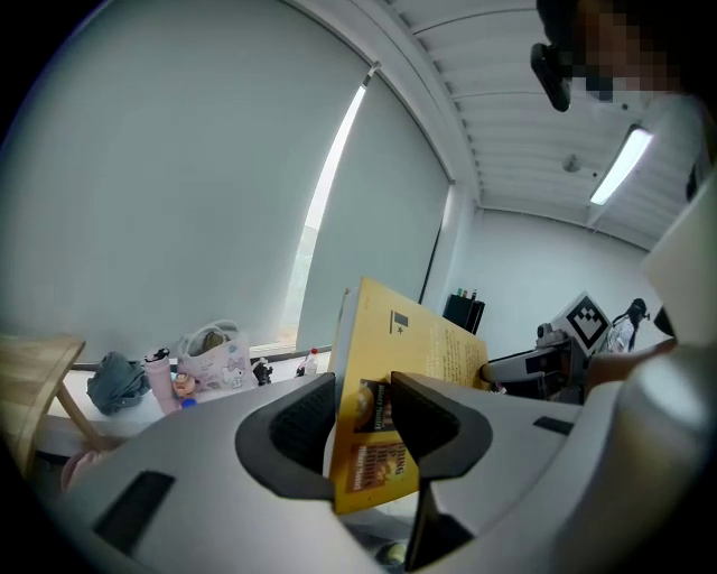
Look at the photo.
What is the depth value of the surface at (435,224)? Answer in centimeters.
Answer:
189.8 cm
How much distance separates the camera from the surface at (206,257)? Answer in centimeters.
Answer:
54.3 cm
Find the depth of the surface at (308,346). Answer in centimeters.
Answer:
100.6 cm
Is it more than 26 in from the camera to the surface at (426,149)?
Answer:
yep
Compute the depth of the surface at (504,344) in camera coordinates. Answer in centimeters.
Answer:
215.8 cm
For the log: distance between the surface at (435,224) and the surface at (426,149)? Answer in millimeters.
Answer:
863 mm
